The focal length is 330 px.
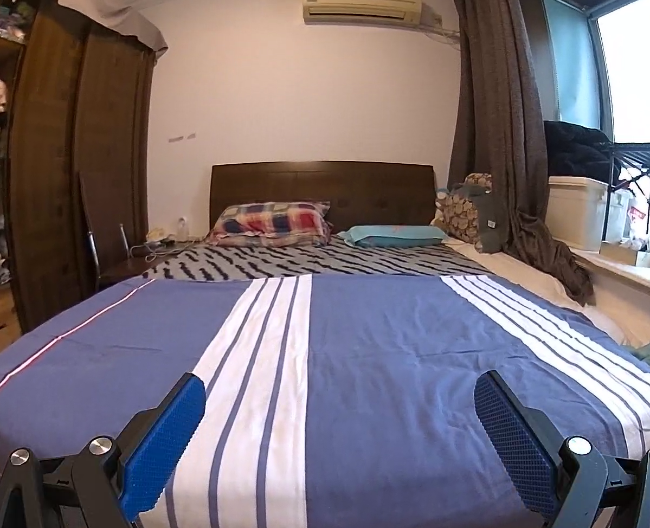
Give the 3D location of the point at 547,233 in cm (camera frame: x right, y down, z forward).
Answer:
(98.5, -15.2, 124.8)

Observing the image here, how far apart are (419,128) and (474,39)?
770 mm

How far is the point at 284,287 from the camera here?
1022mm

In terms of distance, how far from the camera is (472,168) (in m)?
2.051

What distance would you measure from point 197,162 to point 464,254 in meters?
1.827

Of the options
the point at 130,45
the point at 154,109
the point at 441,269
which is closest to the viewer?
the point at 441,269

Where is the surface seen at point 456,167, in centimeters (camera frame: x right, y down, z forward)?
(89.0, -66.9, 209.4)

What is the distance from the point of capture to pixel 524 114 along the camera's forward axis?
1.286 m

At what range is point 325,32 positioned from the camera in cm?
196.7

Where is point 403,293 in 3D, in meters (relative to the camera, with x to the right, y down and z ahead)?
(0.227, 0.085, 0.952)

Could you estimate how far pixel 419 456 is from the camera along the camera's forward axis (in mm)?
319

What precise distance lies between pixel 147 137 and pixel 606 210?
9.308 ft

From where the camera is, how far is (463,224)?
1.813m

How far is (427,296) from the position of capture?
0.926 m

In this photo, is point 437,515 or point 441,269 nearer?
point 437,515

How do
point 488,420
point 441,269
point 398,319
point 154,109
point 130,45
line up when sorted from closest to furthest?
point 488,420 → point 398,319 → point 441,269 → point 130,45 → point 154,109

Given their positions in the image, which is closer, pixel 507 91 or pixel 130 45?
pixel 507 91

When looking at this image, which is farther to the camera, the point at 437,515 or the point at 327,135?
the point at 327,135

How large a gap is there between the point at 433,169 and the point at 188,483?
2235 mm

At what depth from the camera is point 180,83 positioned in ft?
6.709

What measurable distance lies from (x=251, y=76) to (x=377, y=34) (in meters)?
0.935

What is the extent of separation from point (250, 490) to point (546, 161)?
1.683 m

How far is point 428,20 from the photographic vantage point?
1.905m
